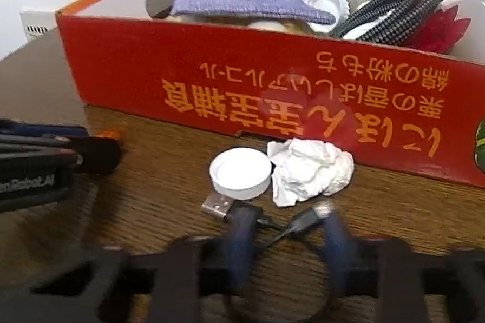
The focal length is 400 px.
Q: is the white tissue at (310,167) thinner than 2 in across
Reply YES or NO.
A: YES
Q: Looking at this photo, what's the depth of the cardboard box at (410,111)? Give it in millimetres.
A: 180 mm
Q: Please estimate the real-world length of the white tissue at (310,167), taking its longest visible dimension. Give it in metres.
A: 0.040 m
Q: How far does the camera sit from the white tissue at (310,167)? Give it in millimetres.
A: 188 mm
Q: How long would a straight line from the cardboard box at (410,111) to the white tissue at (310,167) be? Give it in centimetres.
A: 5.3 cm
